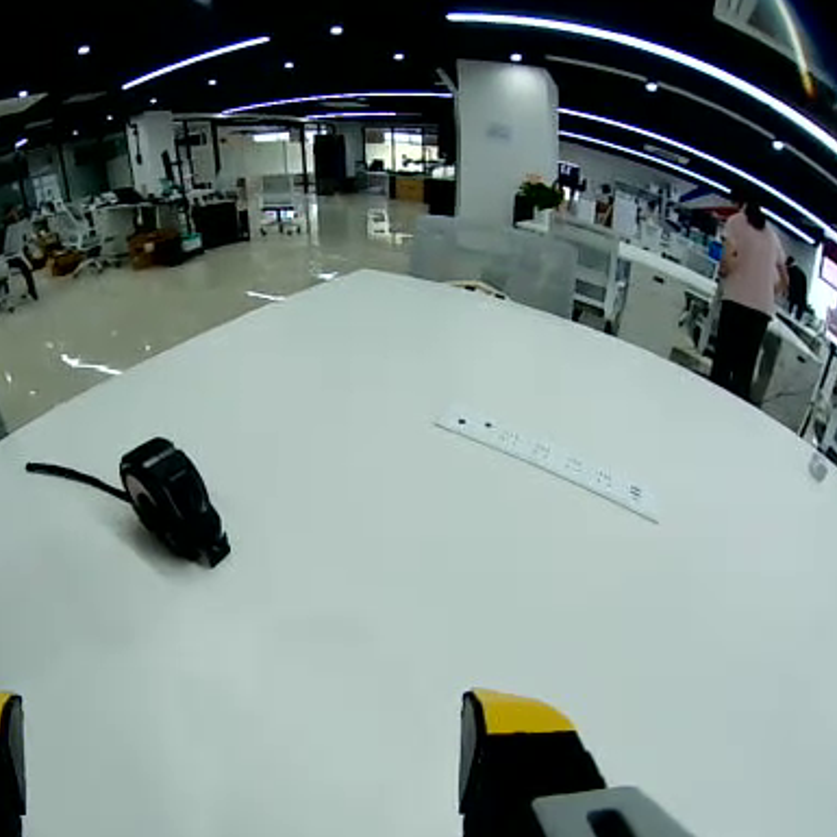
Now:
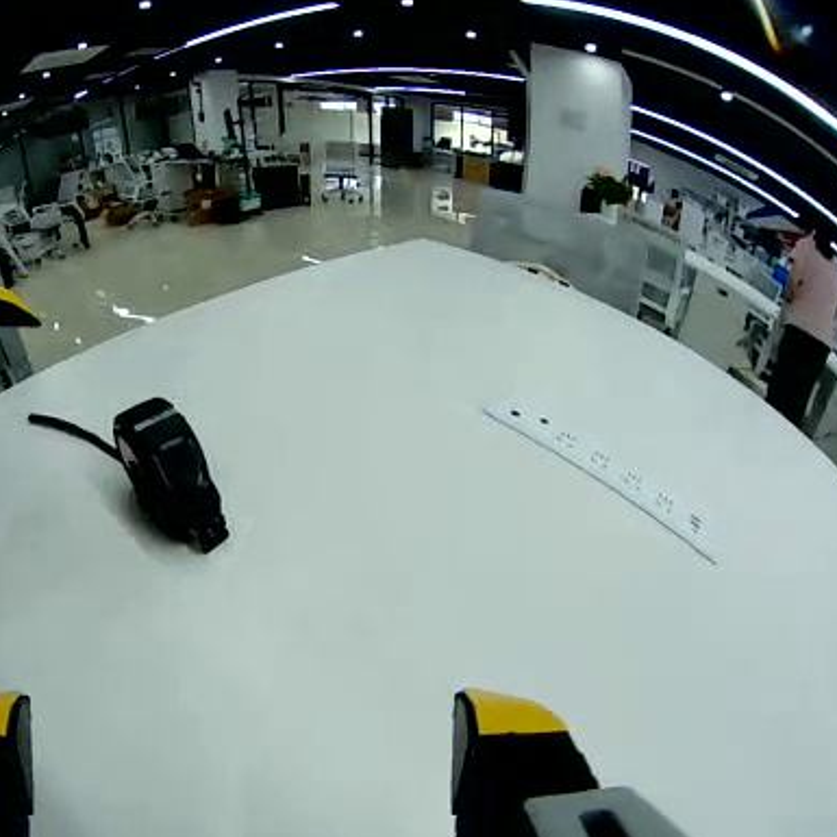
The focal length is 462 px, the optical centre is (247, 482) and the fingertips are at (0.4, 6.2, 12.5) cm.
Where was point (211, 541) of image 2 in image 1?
[217, 556]
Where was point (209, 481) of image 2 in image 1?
[210, 506]
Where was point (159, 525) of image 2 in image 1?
[172, 549]
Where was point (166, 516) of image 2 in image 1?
[178, 541]
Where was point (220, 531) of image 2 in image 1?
[223, 547]
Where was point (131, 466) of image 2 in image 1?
[140, 499]
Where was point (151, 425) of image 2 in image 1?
[157, 461]
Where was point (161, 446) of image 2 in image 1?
[170, 479]
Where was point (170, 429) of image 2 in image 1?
[174, 464]
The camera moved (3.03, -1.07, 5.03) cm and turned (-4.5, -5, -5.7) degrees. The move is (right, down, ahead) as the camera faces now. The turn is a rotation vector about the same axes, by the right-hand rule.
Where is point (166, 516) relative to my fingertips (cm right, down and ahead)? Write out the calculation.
Same point in image 1: (178, 541)
Lens distortion: small
Corrected for the turn = (178, 541) rotated by (4.5, 5, 5.7) degrees = (215, 499)
Parallax in x = 215 − 166 = 49 px
Pixels from centre = 215 − 247 = -32 px
Depth = (focal length × move right − pixels from centre × move ahead) / parallax = (462 × 3.03 − (-32) × 5.03) / 49 = (1399.86 − (-160.96)) / 49 = 1560.82 / 49 = 31.9 cm
Right of the camera = (x − centre x) × depth / focal length = (166 − 247) × 31.9 / 462 = -5.6 cm
Down from the camera = (y − centre y) × depth / focal length = (516 − 482) × 31.9 / 462 = 2.3 cm
From the fingertips = (right, down, depth) − fingertips = (-5.6, 2.3, 31.9) − (0.4, 6.2, 12.5) = (-6.0, -3.9, 19.4) cm
Would closing now pinch that exact spot? no
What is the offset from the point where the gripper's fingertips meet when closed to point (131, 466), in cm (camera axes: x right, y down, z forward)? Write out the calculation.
Same point in image 1: (140, 499)
Lens distortion: small
Corrected for the turn = (140, 499) rotated by (4.5, 5, 5.7) degrees = (182, 454)
Parallax in x = 182 − 131 = 51 px
Pixels from centre = 182 − 247 = -65 px
Depth = (focal length × move right − pixels from centre × move ahead) / parallax = (462 × 3.03 − (-65) × 5.03) / 51 = (1399.86 − (-326.95)) / 51 = 1726.81 / 51 = 33.9 cm
Right of the camera ≈ -8.7 cm
Down from the camera ≈ -1.2 cm
From the fingertips = (right, down, depth) − fingertips = (-8.7, -1.2, 33.9) − (0.4, 6.2, 12.5) = (-9.1, -7.4, 21.4) cm
Would closing now pinch that exact spot? no
